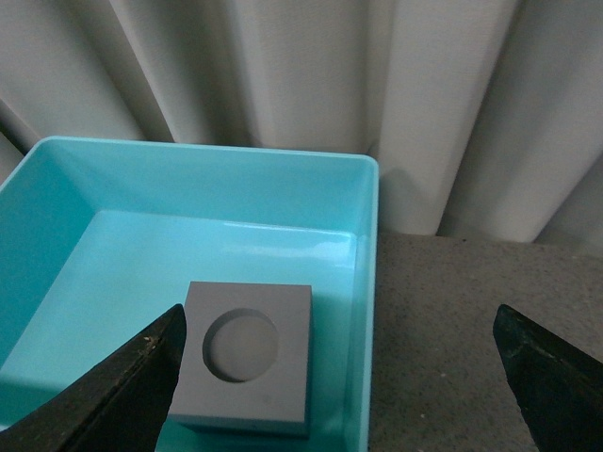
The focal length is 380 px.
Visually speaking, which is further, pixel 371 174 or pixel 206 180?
pixel 206 180

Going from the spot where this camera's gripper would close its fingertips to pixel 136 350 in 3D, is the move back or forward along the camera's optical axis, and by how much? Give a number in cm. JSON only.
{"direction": "back", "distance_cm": 2.2}

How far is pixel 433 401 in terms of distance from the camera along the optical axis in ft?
0.963

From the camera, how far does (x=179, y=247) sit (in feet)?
1.295

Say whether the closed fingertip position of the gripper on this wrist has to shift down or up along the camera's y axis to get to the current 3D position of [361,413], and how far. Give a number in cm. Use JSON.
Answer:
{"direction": "down", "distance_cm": 7.6}

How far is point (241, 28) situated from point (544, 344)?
264 millimetres

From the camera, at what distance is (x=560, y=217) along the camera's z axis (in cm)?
38.7

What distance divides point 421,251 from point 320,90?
0.187 m

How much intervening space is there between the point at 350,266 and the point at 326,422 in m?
0.143

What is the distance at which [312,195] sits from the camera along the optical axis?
36.1 cm

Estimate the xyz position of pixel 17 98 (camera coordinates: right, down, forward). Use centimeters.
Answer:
(-24.4, -11.3, 31.8)

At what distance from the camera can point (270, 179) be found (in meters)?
0.353

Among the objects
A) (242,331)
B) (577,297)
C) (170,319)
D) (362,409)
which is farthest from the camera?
(577,297)

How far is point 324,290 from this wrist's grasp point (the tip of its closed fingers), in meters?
0.258

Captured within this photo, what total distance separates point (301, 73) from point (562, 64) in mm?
182

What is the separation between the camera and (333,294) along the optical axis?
35.3 cm

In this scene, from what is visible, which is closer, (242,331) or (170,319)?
(170,319)

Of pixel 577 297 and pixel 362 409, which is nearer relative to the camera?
pixel 362 409

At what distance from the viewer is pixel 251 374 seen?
245 mm

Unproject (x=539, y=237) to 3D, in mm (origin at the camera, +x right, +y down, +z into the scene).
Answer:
(246, 8, 387)

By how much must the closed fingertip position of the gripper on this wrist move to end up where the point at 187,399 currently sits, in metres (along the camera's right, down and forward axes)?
(-0.078, 0.081, 0.128)

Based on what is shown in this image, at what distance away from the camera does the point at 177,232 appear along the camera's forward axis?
407 mm

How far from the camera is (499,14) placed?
209 mm

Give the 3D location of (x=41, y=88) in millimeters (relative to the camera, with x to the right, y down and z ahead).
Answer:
(-216, -118, 309)

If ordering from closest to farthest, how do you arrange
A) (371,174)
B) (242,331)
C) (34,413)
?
(34,413)
(242,331)
(371,174)

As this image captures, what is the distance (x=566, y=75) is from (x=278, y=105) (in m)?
0.209

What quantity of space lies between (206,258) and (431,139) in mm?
241
